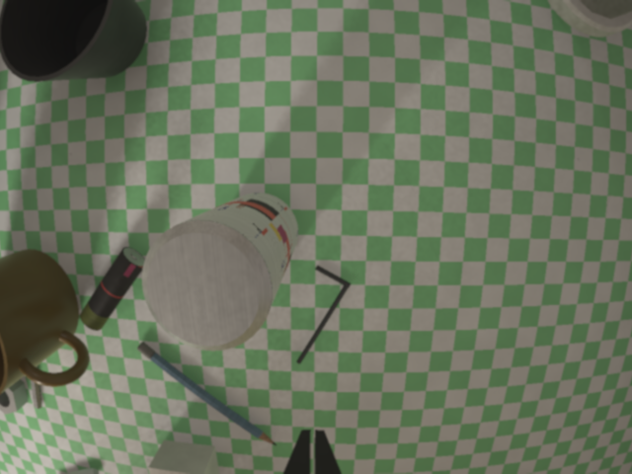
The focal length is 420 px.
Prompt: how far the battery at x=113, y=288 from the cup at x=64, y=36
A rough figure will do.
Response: Around 19cm.

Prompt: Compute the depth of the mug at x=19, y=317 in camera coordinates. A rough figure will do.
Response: Looks like 23cm.

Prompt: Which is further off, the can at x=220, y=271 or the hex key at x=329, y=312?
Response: The farther one is the hex key.

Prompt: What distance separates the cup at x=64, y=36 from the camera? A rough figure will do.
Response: I'd estimate 25cm.

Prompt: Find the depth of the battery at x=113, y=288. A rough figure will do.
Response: Roughly 27cm from the viewpoint.

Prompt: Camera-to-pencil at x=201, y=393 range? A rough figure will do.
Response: The camera is 30cm from the pencil at x=201, y=393.

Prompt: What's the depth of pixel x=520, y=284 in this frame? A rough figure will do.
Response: About 28cm.

